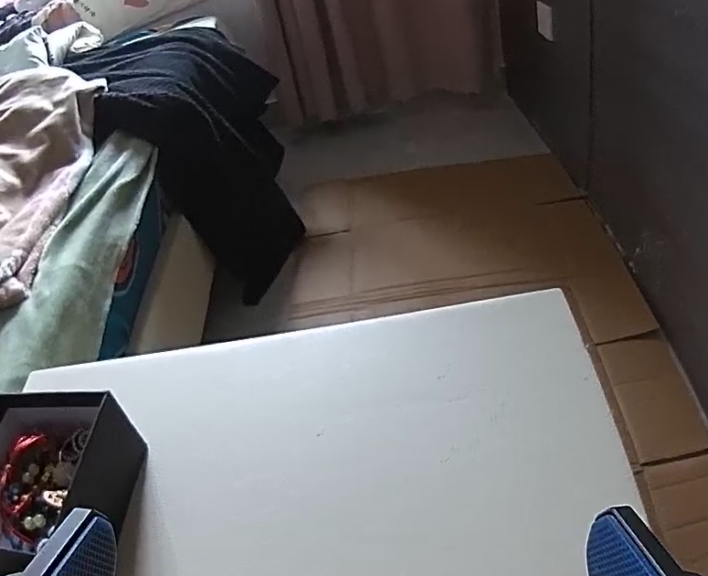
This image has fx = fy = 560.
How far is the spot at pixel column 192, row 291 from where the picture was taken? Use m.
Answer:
About 0.930 metres.
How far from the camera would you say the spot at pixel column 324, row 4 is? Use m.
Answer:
About 1.457 metres.
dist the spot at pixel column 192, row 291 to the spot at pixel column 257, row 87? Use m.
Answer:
About 0.581 metres.
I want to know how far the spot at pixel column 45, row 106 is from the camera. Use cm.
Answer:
About 77.4 centimetres.
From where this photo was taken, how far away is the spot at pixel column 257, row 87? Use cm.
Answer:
About 125.6 centimetres.
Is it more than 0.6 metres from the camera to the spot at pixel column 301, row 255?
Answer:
Yes.
